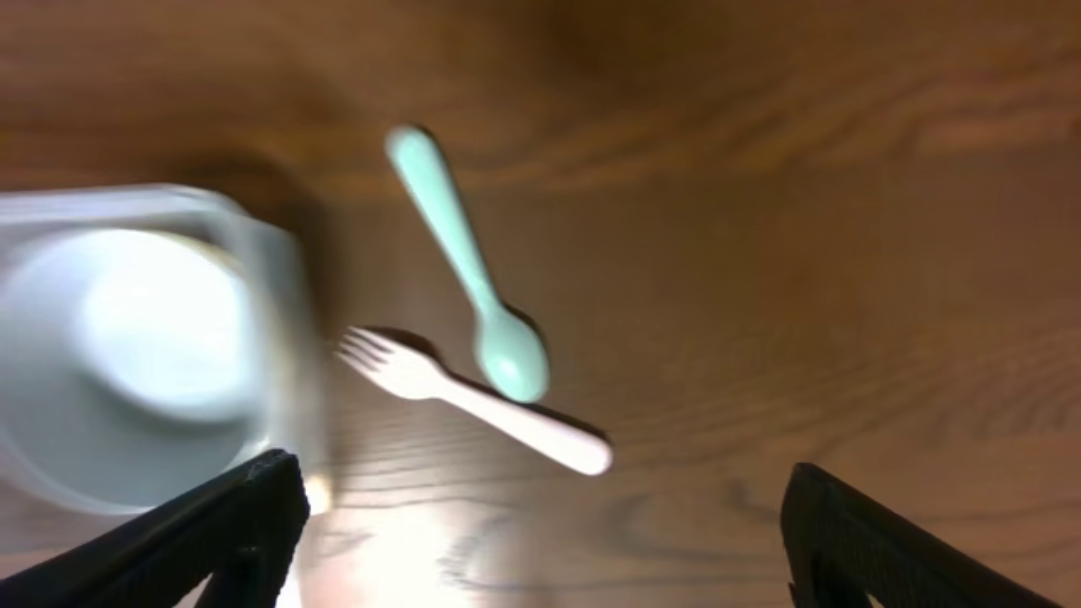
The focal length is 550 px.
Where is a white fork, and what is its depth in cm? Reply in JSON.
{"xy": [399, 369], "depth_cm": 29.8}
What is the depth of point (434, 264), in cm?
29.8
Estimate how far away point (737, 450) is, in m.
0.324
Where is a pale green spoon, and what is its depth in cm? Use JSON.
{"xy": [509, 348], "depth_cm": 29.8}
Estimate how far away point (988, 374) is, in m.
0.333
